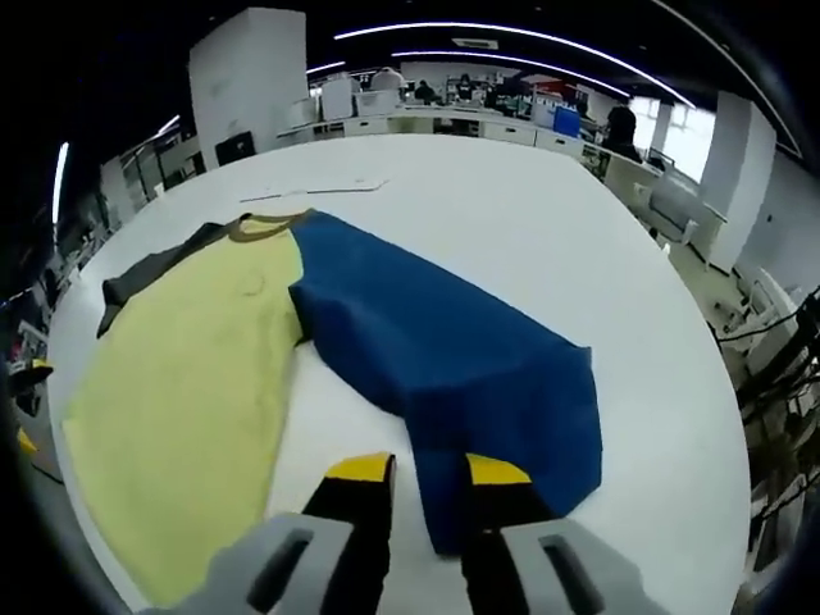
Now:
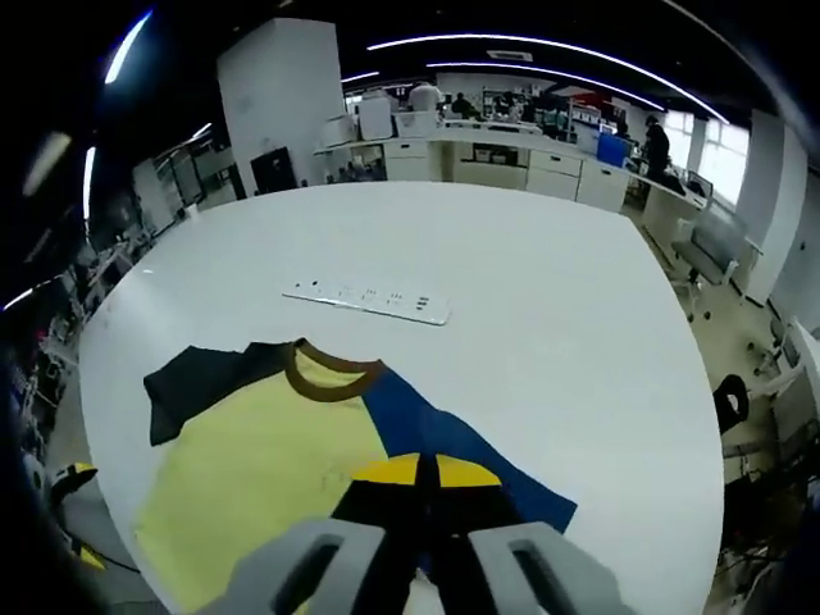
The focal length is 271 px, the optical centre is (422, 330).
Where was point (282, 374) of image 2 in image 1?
[226, 237]
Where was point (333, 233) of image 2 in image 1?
[289, 166]
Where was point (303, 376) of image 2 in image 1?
[244, 231]
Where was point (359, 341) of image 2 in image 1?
[298, 208]
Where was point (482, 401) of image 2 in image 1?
[405, 223]
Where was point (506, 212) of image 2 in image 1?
[447, 144]
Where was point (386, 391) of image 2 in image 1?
[313, 223]
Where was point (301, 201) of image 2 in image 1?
[262, 158]
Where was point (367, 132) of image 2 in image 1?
[328, 113]
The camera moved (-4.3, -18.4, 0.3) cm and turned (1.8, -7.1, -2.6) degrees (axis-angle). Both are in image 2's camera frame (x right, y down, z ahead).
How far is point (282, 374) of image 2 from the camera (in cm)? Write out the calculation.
Same point in image 1: (226, 237)
Lens distortion: too large to triangulate
Depth ≈ 30.8 cm
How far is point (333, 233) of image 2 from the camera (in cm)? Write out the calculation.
Same point in image 1: (289, 166)
Lens distortion: too large to triangulate
Depth ≈ 57.0 cm
